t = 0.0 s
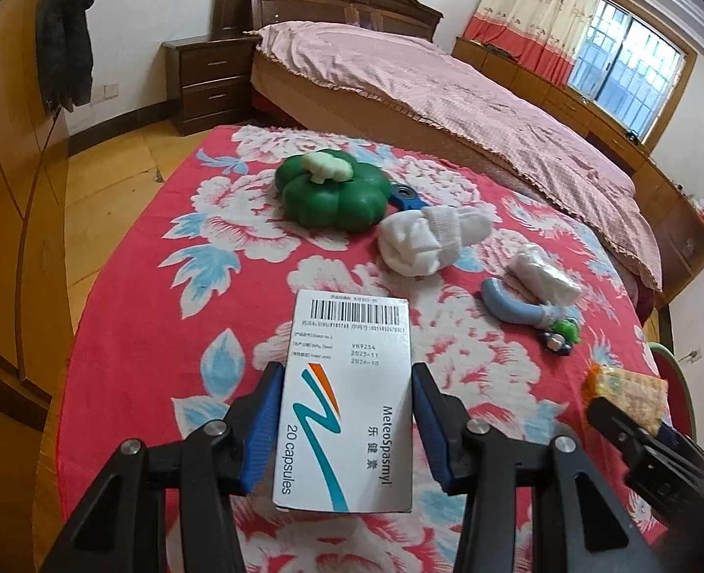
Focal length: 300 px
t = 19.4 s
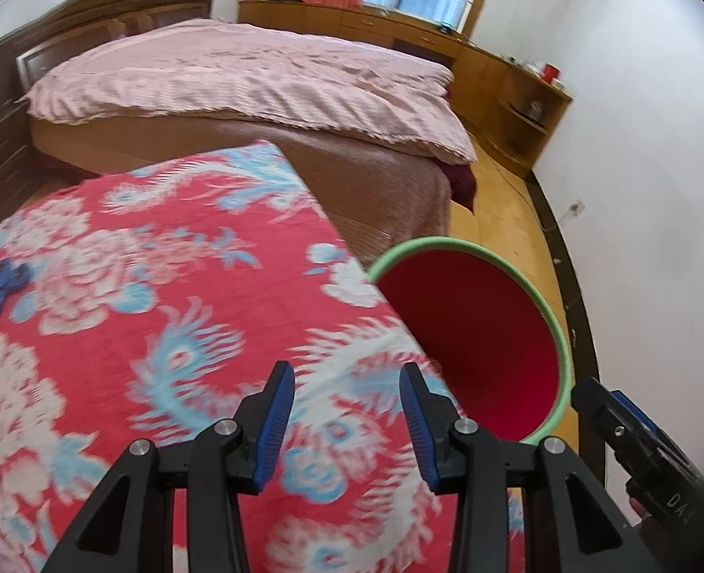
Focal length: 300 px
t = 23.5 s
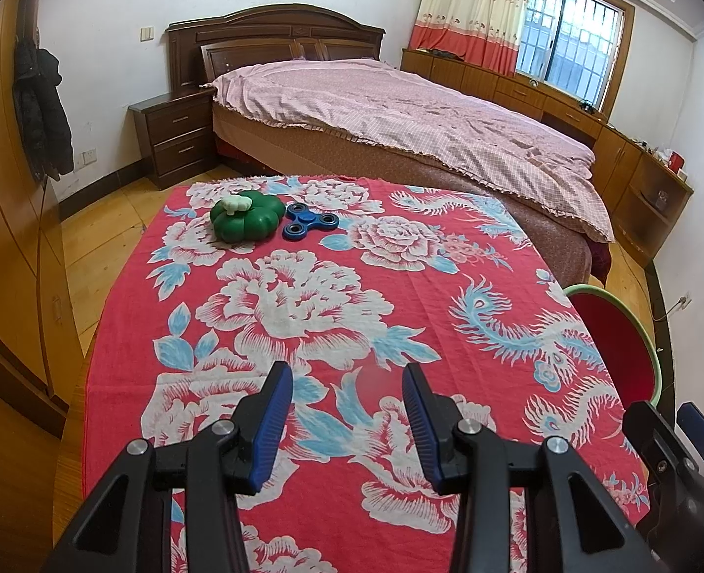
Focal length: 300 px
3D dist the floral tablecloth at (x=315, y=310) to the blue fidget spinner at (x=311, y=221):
13.3cm
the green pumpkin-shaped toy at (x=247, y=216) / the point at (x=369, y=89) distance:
157.6cm
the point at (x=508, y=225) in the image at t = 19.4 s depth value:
146.5cm
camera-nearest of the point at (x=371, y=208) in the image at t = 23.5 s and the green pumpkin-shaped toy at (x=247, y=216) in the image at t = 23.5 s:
The green pumpkin-shaped toy at (x=247, y=216) in the image at t = 23.5 s
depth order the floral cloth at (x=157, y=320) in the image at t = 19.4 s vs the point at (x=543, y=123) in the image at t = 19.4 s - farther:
The point at (x=543, y=123) in the image at t = 19.4 s
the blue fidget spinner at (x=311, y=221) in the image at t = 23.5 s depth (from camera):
36.5cm
